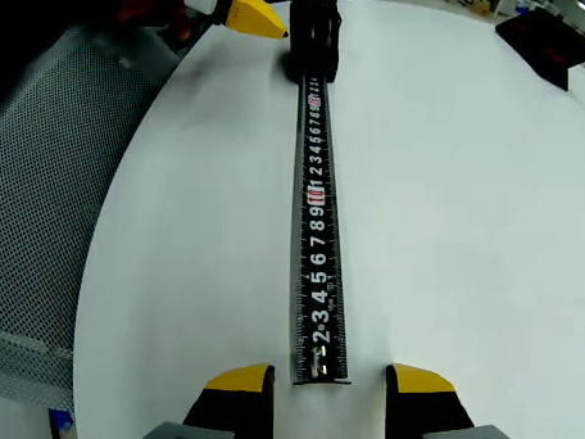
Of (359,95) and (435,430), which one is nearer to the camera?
(435,430)

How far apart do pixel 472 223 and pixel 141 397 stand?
235 mm

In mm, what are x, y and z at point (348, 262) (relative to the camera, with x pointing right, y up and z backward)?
(31, -24, -147)

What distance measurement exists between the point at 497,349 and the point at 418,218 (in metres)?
0.095

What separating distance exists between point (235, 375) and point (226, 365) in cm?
4.3

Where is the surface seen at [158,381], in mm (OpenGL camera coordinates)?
(-81, -91, -124)

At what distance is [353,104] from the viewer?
0.685 ft

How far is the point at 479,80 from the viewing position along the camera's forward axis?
0.223 meters

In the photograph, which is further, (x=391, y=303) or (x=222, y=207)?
(x=222, y=207)

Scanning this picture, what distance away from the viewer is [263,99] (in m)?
0.223

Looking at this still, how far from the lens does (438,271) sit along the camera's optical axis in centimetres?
13.7

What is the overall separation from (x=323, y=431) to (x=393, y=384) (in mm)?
54

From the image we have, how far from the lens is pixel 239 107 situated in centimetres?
22.1

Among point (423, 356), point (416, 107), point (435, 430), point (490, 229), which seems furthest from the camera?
point (416, 107)

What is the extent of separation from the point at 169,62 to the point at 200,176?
279mm

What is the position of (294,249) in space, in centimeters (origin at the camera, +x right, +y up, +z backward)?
(0.1, -1.7, -15.0)

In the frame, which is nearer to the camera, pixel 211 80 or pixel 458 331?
pixel 458 331

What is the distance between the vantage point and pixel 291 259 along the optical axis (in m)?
0.149

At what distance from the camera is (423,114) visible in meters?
0.197

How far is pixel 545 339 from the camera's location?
0.336 feet

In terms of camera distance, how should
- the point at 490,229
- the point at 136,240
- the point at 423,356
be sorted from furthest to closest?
1. the point at 136,240
2. the point at 490,229
3. the point at 423,356

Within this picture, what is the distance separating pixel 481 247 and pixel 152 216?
0.222 m

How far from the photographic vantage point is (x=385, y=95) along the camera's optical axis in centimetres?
21.2
